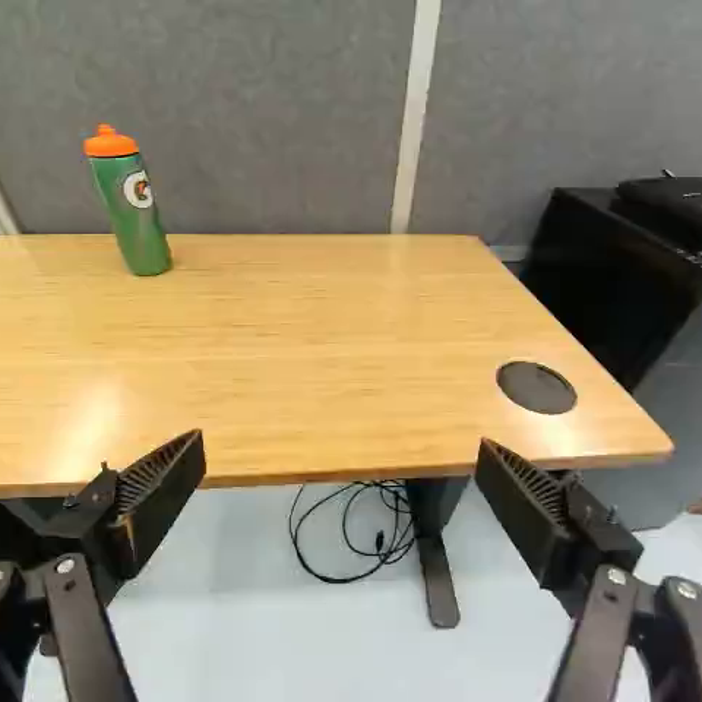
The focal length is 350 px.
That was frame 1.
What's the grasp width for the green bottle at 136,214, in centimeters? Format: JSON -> {"answer_cm": 7.0}
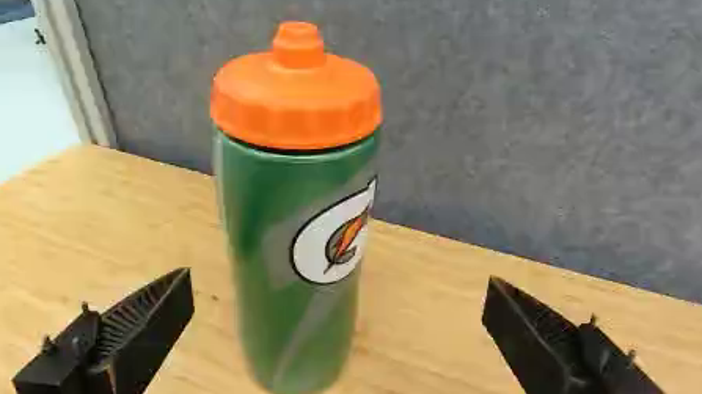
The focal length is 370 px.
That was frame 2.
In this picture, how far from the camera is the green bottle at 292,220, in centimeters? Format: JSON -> {"answer_cm": 15.5}
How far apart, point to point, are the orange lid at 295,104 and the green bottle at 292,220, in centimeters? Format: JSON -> {"answer_cm": 4.8}
